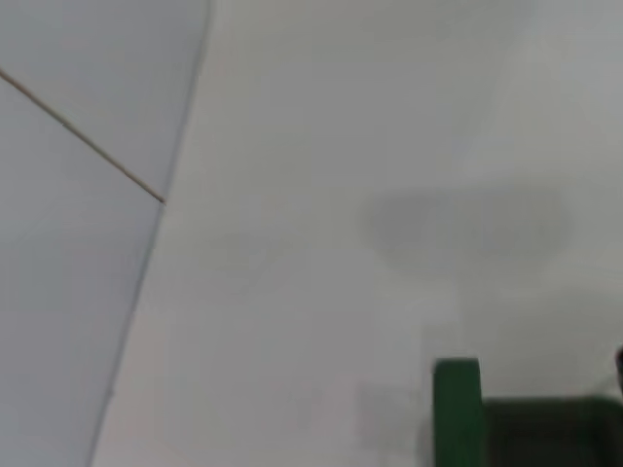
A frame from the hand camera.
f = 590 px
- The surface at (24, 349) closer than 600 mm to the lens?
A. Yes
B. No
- A
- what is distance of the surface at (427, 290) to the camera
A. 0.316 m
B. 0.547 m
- A
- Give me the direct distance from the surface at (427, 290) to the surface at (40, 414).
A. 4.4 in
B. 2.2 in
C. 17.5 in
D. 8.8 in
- D
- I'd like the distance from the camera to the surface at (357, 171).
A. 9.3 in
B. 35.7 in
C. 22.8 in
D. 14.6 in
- D
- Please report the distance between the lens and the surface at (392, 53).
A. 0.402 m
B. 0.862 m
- A
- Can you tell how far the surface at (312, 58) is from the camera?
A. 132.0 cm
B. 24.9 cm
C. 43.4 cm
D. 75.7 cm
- C
